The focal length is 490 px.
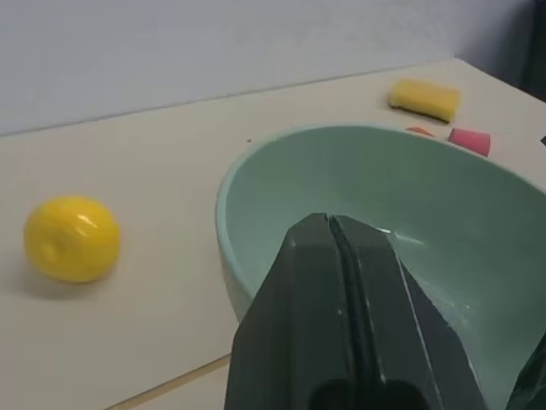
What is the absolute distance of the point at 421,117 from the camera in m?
0.676

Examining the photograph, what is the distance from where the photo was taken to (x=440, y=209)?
0.224 meters

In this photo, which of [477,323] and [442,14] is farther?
[442,14]

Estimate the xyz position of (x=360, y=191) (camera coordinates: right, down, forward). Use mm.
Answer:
(41, -6, 224)

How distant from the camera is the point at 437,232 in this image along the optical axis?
22.6 centimetres

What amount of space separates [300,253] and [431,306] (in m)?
0.020

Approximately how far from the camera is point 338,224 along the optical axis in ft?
0.272

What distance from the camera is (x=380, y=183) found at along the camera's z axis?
0.225 m

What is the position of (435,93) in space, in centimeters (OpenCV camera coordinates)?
(23.1, -15.9, 68.2)

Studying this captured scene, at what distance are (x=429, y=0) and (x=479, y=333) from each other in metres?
0.707

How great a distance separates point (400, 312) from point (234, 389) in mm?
24

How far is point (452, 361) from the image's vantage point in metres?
0.060

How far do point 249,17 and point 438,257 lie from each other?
49.0 cm

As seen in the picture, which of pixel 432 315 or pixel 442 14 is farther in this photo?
pixel 442 14

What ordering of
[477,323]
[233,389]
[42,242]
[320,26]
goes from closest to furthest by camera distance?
[233,389], [477,323], [42,242], [320,26]

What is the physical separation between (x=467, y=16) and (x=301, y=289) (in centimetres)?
90.8

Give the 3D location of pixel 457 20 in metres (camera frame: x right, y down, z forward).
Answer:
(0.321, -0.322, 0.827)

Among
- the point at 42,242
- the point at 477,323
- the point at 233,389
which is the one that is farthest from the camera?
the point at 42,242

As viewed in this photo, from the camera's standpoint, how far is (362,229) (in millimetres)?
81

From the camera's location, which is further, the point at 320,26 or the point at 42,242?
the point at 320,26

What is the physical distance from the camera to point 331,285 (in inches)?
2.60

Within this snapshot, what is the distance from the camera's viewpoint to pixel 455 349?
61mm

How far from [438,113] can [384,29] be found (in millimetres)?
178
